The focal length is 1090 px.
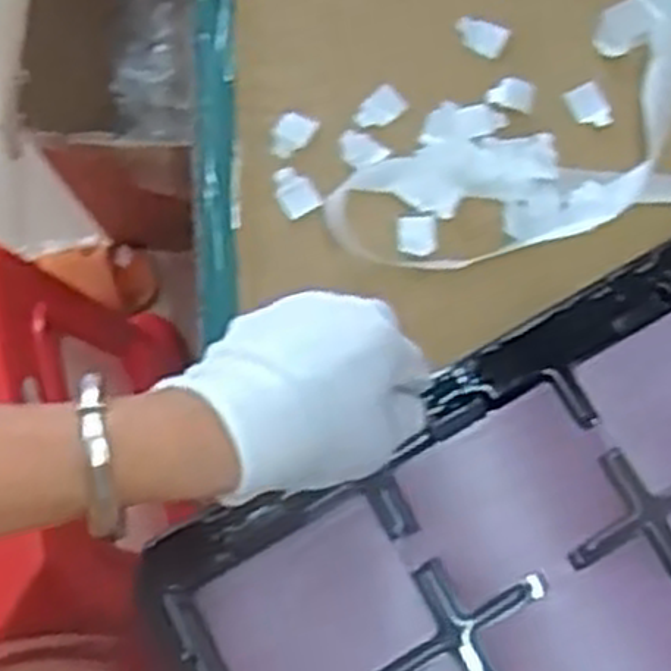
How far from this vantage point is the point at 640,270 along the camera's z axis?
0.529m

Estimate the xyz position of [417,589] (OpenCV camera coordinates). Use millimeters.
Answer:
(38, 114, 506)

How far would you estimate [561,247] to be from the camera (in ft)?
1.763

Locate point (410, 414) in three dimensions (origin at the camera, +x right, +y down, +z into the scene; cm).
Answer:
(3.4, 3.5, 49.6)

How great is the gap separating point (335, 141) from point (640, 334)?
186 mm

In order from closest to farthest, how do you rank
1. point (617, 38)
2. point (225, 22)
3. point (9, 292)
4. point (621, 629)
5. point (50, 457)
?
point (50, 457) < point (621, 629) < point (617, 38) < point (225, 22) < point (9, 292)

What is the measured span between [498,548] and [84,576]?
40.1 centimetres

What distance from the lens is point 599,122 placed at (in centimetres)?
55.6

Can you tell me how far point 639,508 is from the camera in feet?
1.653

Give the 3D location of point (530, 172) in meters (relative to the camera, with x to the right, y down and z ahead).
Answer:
(0.101, -0.084, 0.553)

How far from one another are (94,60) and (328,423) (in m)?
0.977

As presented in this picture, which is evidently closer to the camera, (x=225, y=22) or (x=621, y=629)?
(x=621, y=629)

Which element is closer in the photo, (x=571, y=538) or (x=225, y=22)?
(x=571, y=538)

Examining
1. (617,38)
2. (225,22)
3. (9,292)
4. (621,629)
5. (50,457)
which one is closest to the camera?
(50,457)

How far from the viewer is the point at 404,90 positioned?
1.881 feet

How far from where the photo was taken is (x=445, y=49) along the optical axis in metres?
0.574

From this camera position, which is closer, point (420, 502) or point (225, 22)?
point (420, 502)

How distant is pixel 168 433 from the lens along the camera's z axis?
401mm

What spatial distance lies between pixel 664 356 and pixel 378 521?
0.158 meters

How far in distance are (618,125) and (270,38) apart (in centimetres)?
19.4

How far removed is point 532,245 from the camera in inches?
21.31

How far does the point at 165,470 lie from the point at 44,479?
0.040 m

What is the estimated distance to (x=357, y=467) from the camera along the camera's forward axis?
17.48 inches
